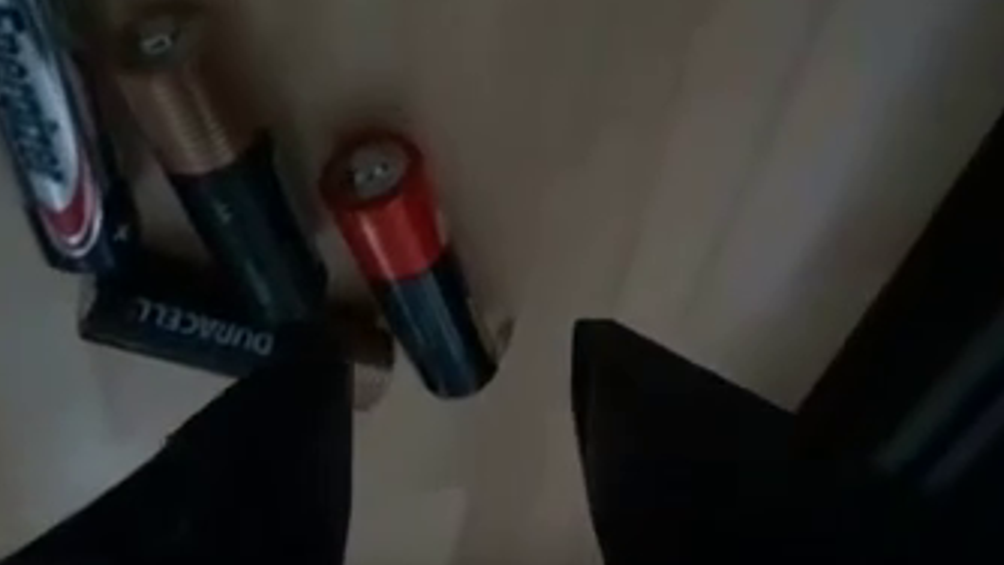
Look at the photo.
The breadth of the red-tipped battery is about 1.2 centimeters.
